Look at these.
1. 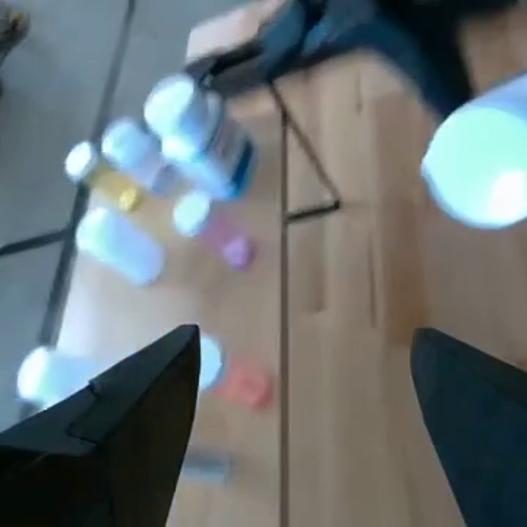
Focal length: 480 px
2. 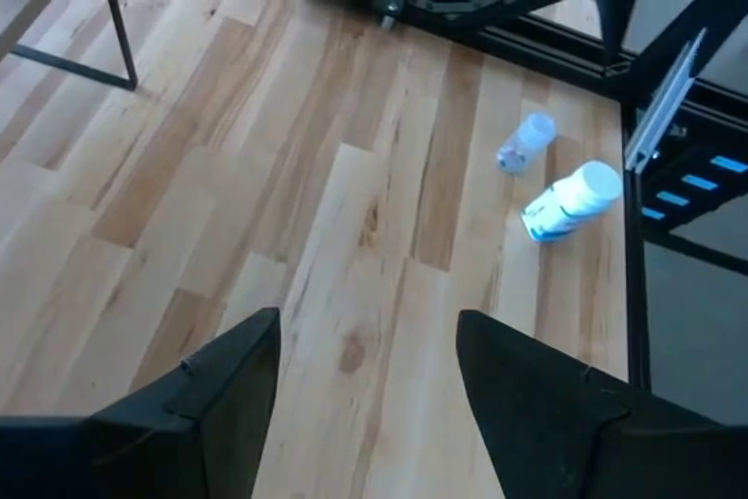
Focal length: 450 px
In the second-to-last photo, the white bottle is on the left.
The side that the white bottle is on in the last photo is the right.
